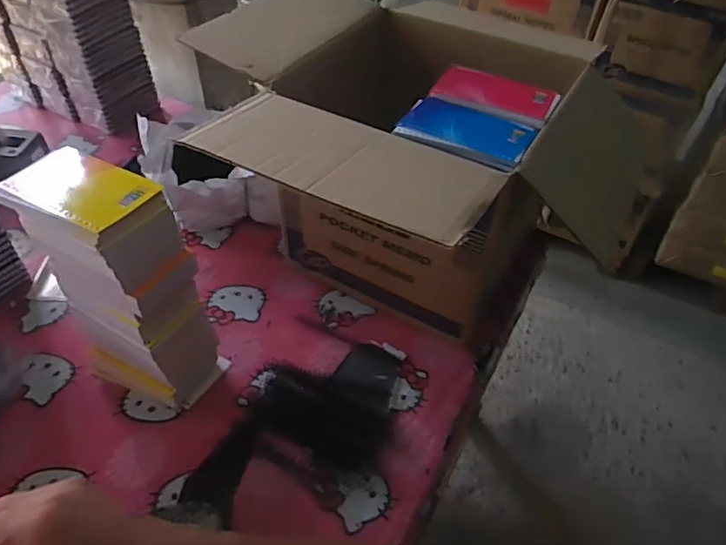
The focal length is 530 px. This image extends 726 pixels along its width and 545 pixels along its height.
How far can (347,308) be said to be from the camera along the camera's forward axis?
77.3 cm

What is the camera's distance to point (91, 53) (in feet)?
3.137

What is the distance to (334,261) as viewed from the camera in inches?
29.48

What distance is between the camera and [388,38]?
77.8 centimetres

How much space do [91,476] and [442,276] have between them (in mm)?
455

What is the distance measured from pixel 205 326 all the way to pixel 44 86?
0.756 m

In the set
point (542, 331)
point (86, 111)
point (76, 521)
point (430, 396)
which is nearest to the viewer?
point (76, 521)

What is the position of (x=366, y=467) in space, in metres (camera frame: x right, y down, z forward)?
(0.005, 0.222, 0.609)

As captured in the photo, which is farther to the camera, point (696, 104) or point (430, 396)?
point (696, 104)

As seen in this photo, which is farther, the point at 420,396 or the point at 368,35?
the point at 368,35

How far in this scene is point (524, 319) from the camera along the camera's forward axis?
1.865 m

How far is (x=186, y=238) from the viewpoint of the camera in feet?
2.831

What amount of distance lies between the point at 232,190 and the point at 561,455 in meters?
1.241

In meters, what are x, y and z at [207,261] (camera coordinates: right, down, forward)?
(-0.238, -0.017, 0.822)

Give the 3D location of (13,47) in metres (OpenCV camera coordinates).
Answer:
(-0.672, -0.433, 1.036)

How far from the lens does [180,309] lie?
58.5cm

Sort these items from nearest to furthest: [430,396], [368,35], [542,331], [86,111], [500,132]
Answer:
[500,132], [430,396], [368,35], [86,111], [542,331]

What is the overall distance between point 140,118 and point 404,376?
1.983 ft

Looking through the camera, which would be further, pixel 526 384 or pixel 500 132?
pixel 526 384

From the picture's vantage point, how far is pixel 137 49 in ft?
3.325

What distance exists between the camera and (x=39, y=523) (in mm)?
255

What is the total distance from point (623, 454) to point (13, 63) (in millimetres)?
1771

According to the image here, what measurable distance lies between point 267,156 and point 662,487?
1492mm
